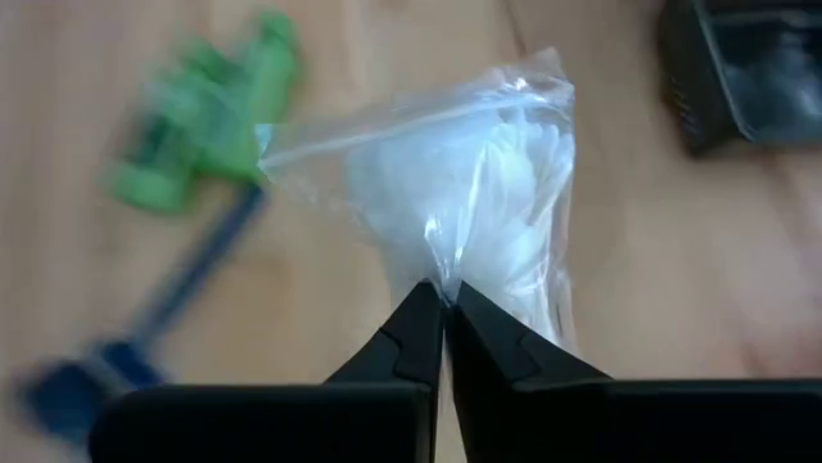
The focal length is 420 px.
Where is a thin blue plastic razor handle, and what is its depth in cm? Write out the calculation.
Position in the image: (177, 293)
Edges: (136, 343), (262, 189)
Apparent span = √((262 − 136)² + (343 − 189)²) = 199 px
Real span ≈ 10.2 cm
Depth = focal length × real span ÷ apparent span = 420 × 10.2 ÷ 199 = 21.5 cm
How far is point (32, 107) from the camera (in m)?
0.259
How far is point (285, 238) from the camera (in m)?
0.224
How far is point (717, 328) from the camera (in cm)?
19.7
